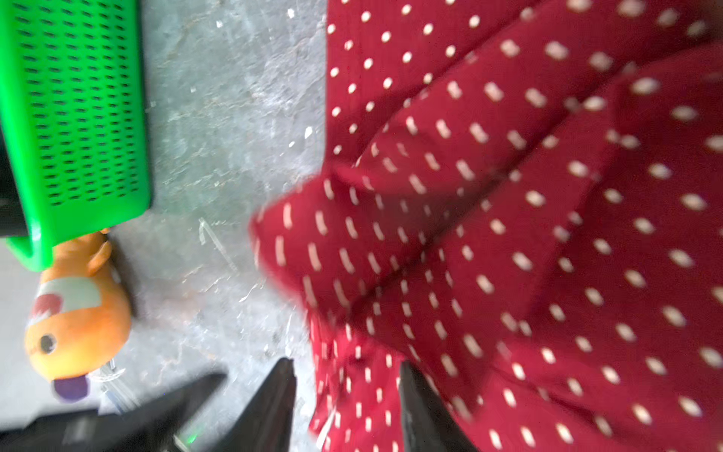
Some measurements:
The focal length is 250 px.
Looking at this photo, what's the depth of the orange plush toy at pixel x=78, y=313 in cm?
31.1cm.

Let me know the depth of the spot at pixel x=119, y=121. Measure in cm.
23.5cm.

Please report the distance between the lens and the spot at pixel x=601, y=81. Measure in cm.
8.9cm.

